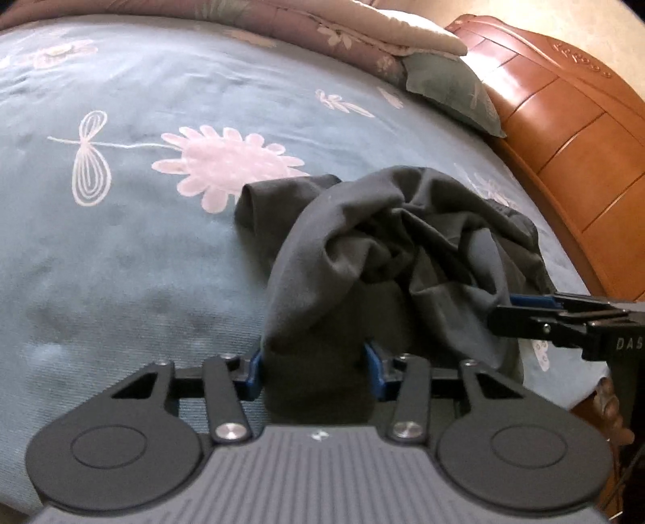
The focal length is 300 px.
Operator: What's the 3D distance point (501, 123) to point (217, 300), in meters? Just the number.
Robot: 1.18
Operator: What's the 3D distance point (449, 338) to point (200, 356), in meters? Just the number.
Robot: 0.15
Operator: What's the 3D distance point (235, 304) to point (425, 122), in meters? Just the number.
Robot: 0.69
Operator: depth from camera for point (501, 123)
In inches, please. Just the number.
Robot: 35
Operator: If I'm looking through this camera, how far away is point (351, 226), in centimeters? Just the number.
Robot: 16
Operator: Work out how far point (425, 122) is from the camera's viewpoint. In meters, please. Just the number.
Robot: 0.64
